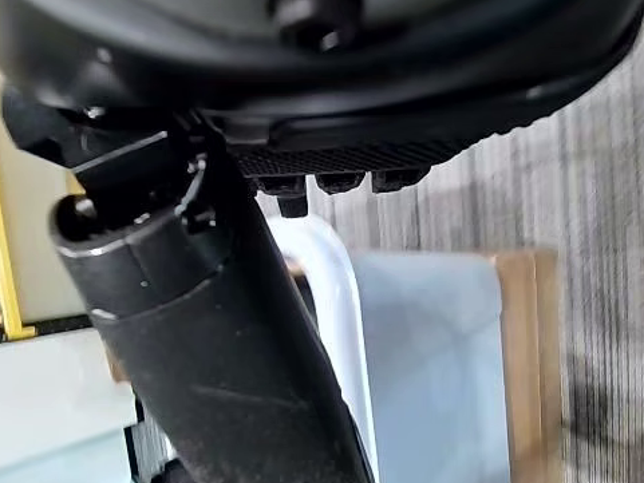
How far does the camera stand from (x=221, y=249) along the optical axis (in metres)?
0.06

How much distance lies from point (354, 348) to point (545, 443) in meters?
0.47

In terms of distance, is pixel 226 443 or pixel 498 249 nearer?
pixel 226 443

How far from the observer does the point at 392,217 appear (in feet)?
2.77

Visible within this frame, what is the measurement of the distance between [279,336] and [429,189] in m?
0.74

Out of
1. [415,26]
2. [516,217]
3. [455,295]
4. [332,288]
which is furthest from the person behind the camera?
[516,217]

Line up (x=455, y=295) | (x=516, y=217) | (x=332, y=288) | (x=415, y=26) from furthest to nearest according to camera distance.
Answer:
(x=516, y=217), (x=455, y=295), (x=332, y=288), (x=415, y=26)

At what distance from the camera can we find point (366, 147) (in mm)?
70

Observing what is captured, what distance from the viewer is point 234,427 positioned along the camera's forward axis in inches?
2.63

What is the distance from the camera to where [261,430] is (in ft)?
0.22

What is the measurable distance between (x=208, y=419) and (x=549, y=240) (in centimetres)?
66.5

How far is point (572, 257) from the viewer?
23.90 inches

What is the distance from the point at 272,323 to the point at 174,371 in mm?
18

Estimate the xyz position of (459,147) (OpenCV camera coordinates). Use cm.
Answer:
(2.4, -1.6, 7.4)

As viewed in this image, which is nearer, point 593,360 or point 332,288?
point 332,288

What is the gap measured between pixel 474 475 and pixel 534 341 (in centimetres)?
22.7

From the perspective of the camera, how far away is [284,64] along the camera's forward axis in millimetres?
51

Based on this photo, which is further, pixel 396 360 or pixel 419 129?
pixel 396 360

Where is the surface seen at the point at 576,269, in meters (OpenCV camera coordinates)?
(0.358, 0.042, 0.605)

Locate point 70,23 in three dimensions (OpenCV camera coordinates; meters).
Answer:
(-0.028, -0.024, 0.045)

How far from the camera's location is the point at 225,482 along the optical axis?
0.07 metres

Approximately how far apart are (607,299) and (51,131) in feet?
2.23

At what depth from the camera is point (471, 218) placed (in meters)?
0.72
